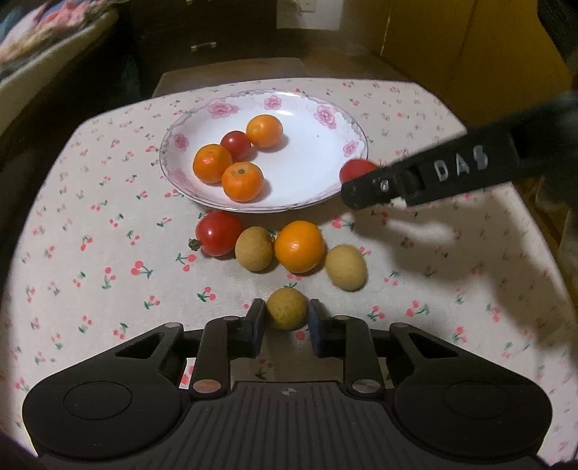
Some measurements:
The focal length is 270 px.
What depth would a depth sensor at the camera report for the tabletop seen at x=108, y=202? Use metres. 0.216 metres
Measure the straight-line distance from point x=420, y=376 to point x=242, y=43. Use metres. 1.112 metres
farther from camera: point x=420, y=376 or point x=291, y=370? point x=291, y=370
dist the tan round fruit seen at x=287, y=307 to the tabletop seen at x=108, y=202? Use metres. 0.201 metres
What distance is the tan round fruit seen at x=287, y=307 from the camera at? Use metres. 0.143 metres
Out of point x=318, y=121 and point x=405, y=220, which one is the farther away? point x=318, y=121
